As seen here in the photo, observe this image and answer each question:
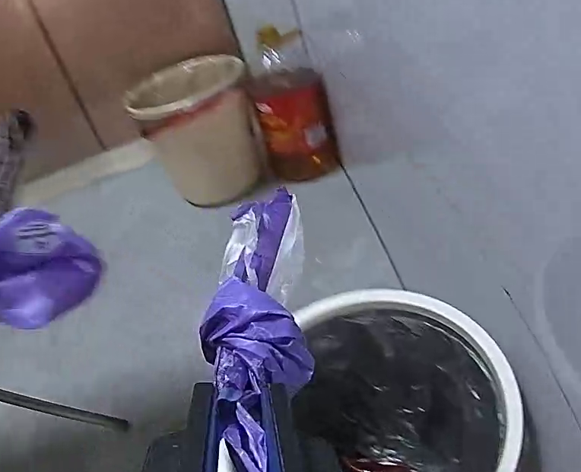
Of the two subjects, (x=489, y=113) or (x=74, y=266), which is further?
(x=489, y=113)

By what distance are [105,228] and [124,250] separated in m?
0.135

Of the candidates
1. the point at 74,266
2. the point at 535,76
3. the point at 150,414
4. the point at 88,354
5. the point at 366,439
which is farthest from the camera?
the point at 88,354

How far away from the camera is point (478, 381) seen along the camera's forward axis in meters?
0.368

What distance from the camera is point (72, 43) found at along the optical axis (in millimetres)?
1050

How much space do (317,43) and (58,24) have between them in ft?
2.222

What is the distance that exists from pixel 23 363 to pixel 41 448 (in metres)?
0.229

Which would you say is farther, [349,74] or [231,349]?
[349,74]

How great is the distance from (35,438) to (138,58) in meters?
0.936

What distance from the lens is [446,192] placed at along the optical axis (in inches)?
17.50

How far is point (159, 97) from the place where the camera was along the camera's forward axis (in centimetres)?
103.8

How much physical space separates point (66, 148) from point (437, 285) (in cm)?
111.0

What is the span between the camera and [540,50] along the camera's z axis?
0.211 m

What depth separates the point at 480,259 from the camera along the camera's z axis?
15.87 inches

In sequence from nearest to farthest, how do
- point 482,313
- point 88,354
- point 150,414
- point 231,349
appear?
point 231,349 < point 482,313 < point 150,414 < point 88,354

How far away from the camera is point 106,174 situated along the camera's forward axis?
1.311 m

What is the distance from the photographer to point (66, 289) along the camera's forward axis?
15.0 cm

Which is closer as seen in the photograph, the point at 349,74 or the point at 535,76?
the point at 535,76

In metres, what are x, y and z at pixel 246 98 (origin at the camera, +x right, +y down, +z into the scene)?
(-0.089, -0.295, 0.972)

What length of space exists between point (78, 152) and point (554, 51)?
1.299 metres

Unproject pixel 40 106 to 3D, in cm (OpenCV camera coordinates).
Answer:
(-67.9, -37.7, 113.4)

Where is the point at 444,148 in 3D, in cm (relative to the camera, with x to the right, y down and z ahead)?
(14.4, -8.3, 41.5)

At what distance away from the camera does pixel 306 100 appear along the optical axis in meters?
0.952
